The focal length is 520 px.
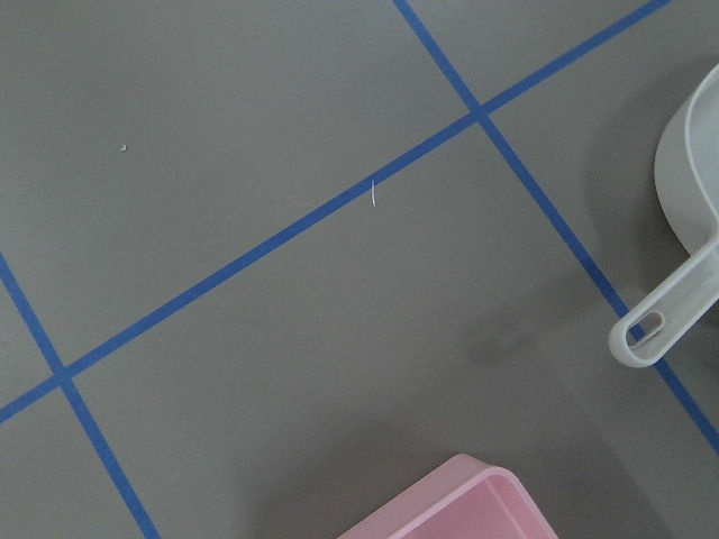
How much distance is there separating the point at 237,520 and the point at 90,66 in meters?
0.394

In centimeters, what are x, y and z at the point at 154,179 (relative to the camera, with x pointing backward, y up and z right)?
(-43.4, 7.8, -17.1)

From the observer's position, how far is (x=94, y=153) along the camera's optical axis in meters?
0.437

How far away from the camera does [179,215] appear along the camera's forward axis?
16.90 inches

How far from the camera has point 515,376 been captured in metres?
0.411

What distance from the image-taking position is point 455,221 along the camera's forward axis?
0.429 m

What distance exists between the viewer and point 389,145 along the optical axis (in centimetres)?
43.8

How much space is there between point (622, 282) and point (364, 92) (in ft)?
0.867

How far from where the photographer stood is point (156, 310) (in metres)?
0.419

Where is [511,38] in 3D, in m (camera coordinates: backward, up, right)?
(-0.451, 0.202, 0.131)

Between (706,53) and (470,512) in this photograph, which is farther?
(706,53)

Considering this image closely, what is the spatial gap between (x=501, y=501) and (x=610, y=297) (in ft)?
0.597

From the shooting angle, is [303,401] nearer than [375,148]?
Yes

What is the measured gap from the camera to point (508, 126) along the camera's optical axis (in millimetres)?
440

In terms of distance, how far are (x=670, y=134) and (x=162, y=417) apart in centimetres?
46.1

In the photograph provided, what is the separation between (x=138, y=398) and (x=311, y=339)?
5.61 inches

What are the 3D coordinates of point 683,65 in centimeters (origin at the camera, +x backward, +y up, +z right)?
(-44.8, 17.9, 27.9)

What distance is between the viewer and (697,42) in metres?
0.451

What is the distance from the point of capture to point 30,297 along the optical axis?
0.420 metres

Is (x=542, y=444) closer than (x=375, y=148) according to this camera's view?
Yes

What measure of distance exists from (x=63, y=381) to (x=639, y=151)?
50.6cm
